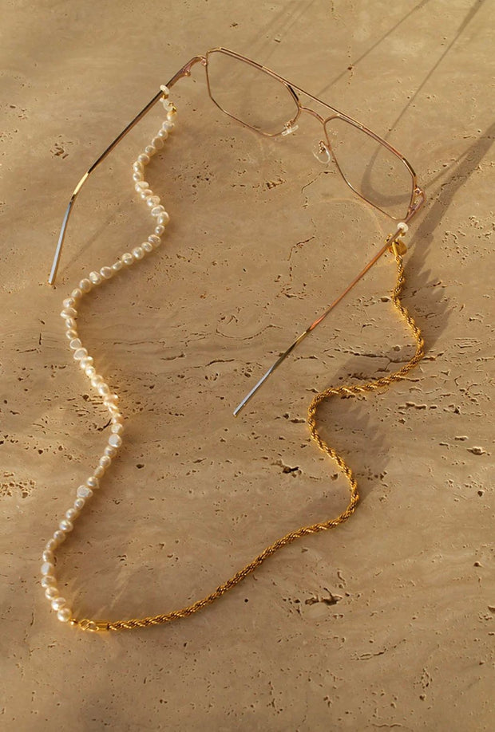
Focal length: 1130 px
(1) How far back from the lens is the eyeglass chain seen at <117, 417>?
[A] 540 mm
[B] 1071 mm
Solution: A
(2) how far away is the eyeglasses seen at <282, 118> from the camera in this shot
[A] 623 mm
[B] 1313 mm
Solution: A
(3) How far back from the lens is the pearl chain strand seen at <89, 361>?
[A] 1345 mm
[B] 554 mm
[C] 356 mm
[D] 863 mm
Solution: B
